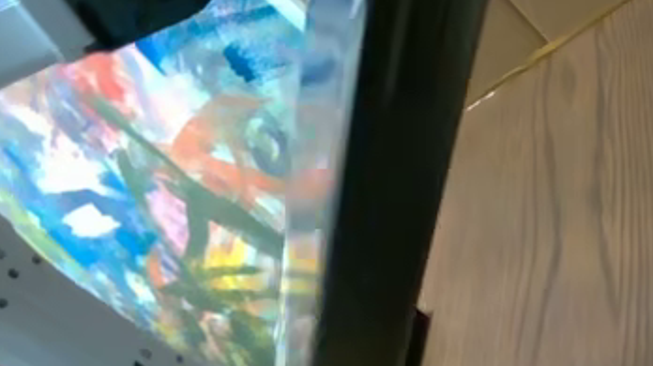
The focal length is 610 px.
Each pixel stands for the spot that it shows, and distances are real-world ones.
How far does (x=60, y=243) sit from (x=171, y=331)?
353 millimetres

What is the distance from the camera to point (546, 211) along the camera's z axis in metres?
0.54

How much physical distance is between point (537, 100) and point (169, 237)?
0.87 meters

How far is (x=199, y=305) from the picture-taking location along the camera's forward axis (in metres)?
1.46

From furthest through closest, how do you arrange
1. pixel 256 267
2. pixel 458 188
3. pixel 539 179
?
pixel 256 267, pixel 458 188, pixel 539 179

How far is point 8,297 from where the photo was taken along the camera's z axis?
35.5 centimetres

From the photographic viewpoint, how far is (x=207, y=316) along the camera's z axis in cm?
148.8

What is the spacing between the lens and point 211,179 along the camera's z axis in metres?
1.14

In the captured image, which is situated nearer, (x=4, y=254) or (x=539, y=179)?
(x=4, y=254)

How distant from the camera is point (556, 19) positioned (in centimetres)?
71.9

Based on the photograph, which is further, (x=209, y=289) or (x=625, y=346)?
(x=209, y=289)

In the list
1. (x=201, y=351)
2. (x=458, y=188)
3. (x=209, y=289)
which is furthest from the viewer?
(x=201, y=351)

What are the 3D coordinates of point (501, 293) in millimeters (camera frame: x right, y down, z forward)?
(153, 96, 519)

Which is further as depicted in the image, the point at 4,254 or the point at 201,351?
the point at 201,351

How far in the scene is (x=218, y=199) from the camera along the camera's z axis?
1.18m

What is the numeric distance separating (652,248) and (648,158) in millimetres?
95

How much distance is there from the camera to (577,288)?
448 millimetres

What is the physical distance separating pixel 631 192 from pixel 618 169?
0.04 meters

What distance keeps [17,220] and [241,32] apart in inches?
33.56

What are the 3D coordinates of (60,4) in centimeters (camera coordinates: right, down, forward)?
(-8.7, -5.9, 21.0)

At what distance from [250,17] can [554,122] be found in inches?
18.18

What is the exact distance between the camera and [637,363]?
0.36m

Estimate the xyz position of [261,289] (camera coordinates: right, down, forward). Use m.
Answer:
(-0.139, 0.234, 1.340)
